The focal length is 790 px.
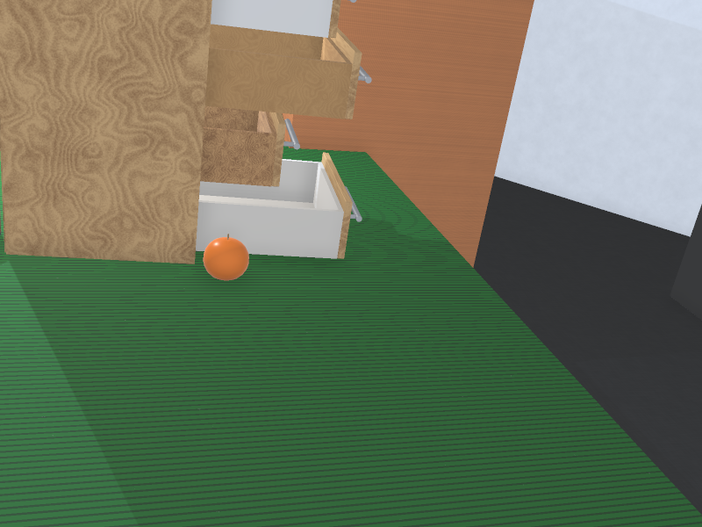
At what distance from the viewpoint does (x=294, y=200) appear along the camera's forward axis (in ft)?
5.208

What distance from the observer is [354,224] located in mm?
1568

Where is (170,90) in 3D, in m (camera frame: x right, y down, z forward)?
(-0.269, -0.259, 1.176)

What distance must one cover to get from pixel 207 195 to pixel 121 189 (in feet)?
1.088

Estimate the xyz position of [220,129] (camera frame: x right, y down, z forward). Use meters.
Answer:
(-0.205, -0.211, 1.239)

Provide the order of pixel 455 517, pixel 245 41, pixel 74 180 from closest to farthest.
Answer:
pixel 455 517, pixel 74 180, pixel 245 41

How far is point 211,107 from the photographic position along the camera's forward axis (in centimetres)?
147.7

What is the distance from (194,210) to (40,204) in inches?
9.16

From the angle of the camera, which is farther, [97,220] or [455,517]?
[97,220]

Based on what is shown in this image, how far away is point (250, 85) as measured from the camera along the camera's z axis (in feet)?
3.990

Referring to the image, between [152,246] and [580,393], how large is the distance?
700 millimetres

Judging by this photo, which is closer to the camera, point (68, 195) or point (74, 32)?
point (74, 32)

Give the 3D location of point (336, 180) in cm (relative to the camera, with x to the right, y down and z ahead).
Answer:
(-2.6, -14.9, 141.8)

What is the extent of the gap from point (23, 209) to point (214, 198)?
0.408 metres

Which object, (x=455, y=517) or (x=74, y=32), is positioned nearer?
(x=455, y=517)

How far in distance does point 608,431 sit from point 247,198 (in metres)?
0.840

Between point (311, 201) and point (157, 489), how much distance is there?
34.09 inches

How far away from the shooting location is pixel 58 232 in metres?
1.240

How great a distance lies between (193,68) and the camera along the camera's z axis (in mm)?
1168

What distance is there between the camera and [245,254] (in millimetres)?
1248

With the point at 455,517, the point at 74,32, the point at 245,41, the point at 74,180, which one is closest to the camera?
the point at 455,517

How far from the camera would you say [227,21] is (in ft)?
3.836

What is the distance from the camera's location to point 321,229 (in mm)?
1343
